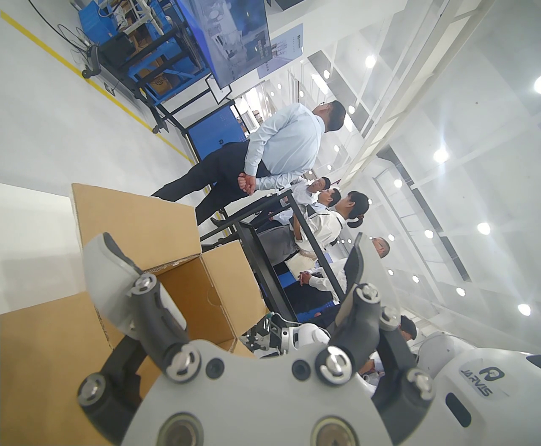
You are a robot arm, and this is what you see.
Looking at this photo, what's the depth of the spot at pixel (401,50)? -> roughly 12 ft
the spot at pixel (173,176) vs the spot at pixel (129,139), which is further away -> the spot at pixel (173,176)
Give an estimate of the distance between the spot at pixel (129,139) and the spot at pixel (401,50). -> roughly 17 ft
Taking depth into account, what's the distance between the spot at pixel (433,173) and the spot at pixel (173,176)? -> roughly 18 ft
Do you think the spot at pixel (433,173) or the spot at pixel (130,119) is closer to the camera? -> the spot at pixel (130,119)
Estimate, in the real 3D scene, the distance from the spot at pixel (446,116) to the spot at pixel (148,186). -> roughly 19 ft
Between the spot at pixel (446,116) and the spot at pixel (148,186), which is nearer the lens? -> the spot at pixel (148,186)
